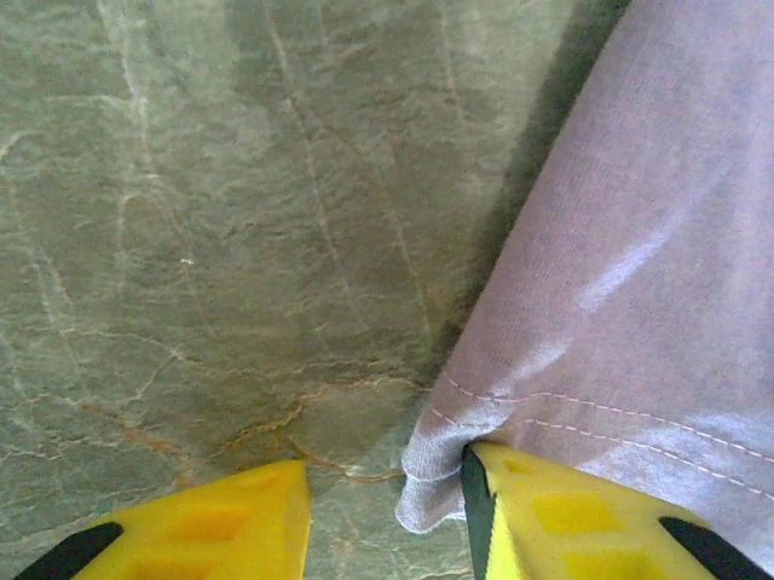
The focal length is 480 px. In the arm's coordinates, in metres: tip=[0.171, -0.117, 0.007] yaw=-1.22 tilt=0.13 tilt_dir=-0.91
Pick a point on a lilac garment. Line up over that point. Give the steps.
Lilac garment: at (628, 278)
Going straight down, the gripper lands at: (386, 465)
Error right in the picture: about 0.042 m
Error up in the picture: about 0.038 m
Picture right, in the arm's axes = (cos(yaw), sin(yaw)) = (cos(-1.22), sin(-1.22)) = (0.344, -0.939)
Picture up, in the arm's axes = (-sin(yaw), cos(yaw)) = (0.939, 0.344)
Move = error right * picture right + error up * picture up = 0.042 * (0.344, -0.939) + 0.038 * (0.939, 0.344) = (0.050, -0.026) m
New position = tip + move = (0.171, -0.117) + (0.050, -0.026) = (0.221, -0.143) m
Distance to move = sqrt(0.050^2 + (-0.026)^2) = 0.056 m
Lined up before moving (within 0.02 m)? 0.056 >= 0.02, so no
